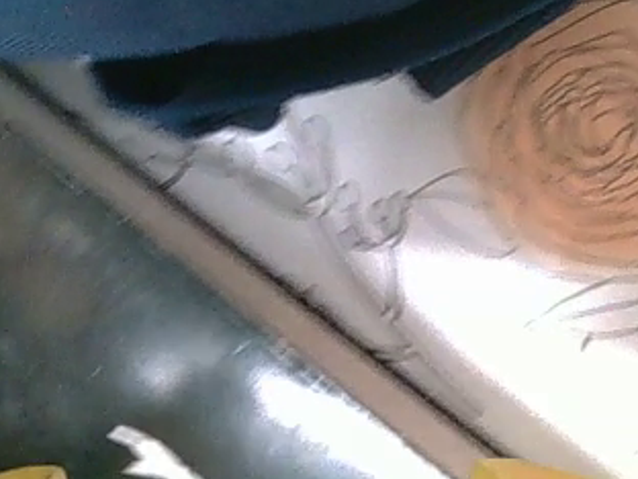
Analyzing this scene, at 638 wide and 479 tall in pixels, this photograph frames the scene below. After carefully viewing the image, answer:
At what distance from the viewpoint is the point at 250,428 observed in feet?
0.389

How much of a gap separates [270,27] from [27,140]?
0.059 meters

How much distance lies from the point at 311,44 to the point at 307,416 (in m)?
0.054

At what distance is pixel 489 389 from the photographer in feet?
0.400

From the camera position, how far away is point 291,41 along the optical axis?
0.089 m

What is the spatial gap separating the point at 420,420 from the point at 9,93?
0.083 m

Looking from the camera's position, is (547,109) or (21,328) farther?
(21,328)

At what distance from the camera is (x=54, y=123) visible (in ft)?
0.420

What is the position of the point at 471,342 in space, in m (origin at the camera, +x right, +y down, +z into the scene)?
(0.022, 0.015, 0.121)

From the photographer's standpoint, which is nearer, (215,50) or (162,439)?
(215,50)

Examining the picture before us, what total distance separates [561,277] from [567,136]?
20 millimetres

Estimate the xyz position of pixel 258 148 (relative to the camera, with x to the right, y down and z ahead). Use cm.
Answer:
(-1.0, -1.4, 12.4)

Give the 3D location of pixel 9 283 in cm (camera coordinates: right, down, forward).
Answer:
(-5.1, 0.7, 12.7)

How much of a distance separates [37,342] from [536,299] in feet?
0.257

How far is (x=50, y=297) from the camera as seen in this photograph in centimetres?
12.5

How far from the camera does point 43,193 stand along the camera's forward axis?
0.394 ft

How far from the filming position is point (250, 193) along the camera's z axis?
0.414 feet

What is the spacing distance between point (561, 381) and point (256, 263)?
0.160ft

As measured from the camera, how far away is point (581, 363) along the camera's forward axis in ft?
0.382

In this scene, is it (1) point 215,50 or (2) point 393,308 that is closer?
(1) point 215,50

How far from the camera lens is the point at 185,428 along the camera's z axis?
12.3 centimetres
